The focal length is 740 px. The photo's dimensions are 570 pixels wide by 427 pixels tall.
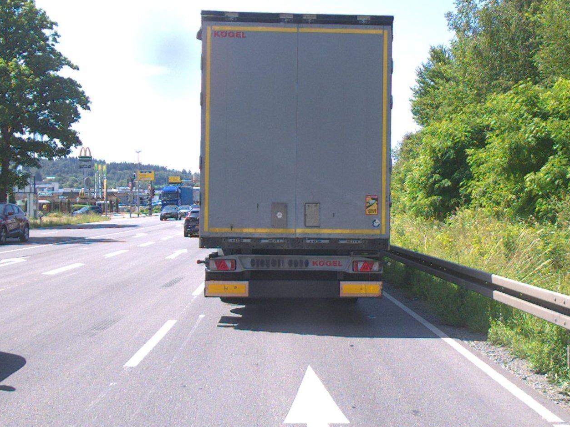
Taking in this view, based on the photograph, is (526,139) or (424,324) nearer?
(424,324)

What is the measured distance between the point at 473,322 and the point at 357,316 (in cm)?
164

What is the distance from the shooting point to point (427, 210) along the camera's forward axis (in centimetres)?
2891

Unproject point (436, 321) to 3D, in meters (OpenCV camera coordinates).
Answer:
(2.20, 1.48, 10.58)

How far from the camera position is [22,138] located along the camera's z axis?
194 feet

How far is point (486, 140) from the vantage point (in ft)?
85.4

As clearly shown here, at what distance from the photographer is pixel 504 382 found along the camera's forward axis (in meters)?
6.71

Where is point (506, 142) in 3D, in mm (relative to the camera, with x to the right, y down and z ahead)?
(6252, -1908, 20561)

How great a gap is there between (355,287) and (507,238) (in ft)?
28.4

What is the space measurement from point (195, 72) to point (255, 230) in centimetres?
209

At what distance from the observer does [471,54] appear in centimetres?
3559

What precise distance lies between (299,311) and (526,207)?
478 inches

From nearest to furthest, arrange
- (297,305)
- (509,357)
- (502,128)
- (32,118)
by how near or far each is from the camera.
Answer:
(509,357), (297,305), (502,128), (32,118)

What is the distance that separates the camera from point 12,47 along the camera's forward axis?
5407cm

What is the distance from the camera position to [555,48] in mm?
23568

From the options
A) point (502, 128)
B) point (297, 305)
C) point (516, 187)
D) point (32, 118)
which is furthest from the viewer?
point (32, 118)

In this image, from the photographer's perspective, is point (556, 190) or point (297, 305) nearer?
point (297, 305)

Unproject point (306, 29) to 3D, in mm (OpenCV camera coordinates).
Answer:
(278, -2306, 9627)

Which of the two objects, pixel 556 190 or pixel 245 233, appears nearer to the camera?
pixel 245 233

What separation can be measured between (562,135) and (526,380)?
13692 mm

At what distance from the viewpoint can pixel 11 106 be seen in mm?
51927

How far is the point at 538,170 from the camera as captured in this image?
69.8ft

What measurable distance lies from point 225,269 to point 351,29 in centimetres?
344
